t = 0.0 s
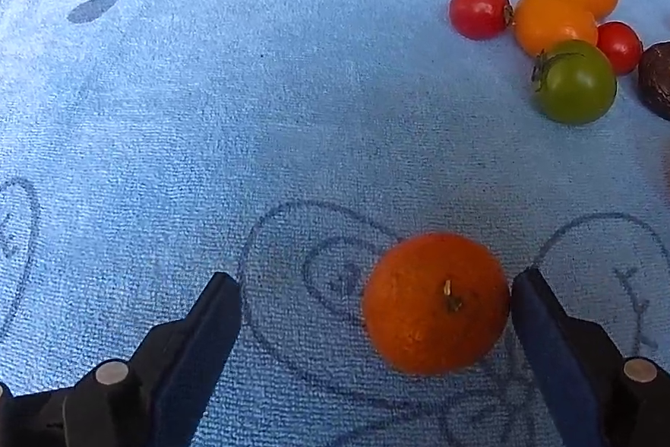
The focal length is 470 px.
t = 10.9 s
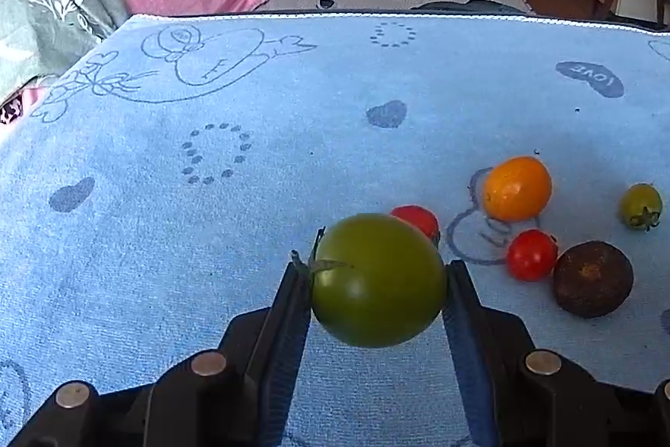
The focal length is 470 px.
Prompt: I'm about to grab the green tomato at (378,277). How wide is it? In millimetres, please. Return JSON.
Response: {"result_mm": 31}

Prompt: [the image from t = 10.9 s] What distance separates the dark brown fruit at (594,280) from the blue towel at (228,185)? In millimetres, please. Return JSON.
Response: {"result_mm": 217}

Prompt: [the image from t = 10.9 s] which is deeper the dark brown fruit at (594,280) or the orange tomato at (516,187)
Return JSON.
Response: {"result": "orange tomato"}

